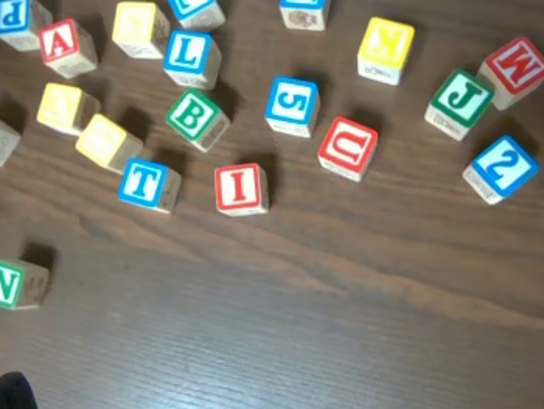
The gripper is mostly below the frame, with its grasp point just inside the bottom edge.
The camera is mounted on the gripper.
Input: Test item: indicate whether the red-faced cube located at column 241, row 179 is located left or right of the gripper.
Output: Left.
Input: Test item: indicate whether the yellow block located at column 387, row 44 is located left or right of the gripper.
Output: Right.
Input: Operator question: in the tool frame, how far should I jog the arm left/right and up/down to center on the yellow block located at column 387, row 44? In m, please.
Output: Right 0.073 m; up 0.036 m.
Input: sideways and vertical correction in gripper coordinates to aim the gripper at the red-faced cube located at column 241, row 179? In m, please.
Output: Left 0.022 m; down 0.046 m.
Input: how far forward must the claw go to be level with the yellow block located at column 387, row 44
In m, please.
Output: 0.274 m.
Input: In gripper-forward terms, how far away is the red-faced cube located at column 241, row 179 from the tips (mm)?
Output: 241 mm.
